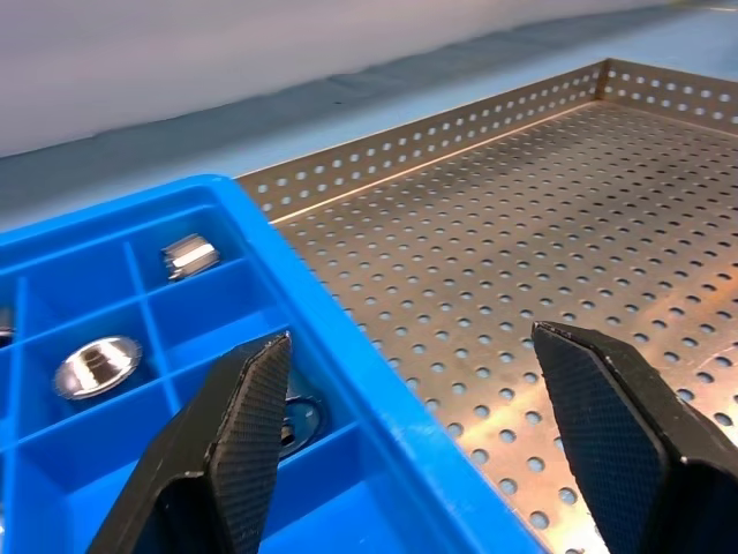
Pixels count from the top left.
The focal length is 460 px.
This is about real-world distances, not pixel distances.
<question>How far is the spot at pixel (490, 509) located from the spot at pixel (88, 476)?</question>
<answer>Approx. 157 mm</answer>
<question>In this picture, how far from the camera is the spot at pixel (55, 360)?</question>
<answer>Approx. 211 mm</answer>
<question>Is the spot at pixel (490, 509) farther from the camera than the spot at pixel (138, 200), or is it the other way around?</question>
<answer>The spot at pixel (138, 200)</answer>
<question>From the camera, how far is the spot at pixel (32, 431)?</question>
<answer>Approx. 173 mm</answer>
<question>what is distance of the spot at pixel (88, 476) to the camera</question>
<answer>Approx. 179 mm</answer>
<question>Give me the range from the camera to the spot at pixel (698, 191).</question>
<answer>Approx. 332 mm</answer>
